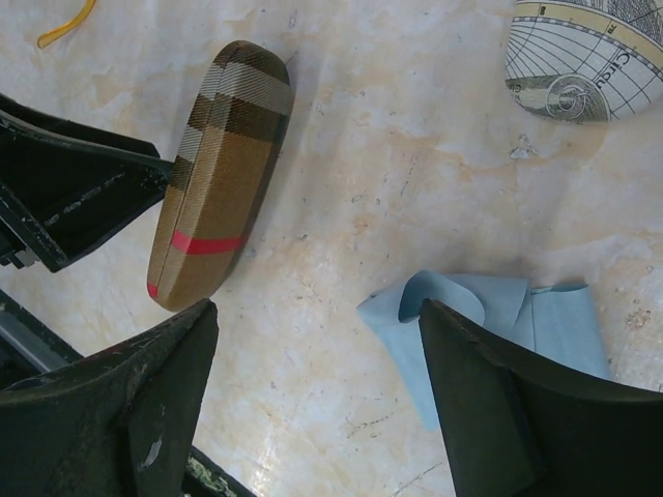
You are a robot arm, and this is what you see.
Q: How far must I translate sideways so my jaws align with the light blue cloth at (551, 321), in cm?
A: 10 cm to the right
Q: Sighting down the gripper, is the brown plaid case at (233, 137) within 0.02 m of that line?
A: no
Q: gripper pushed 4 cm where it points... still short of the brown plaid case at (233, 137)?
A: yes
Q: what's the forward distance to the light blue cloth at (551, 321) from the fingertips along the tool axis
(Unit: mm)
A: 13 mm
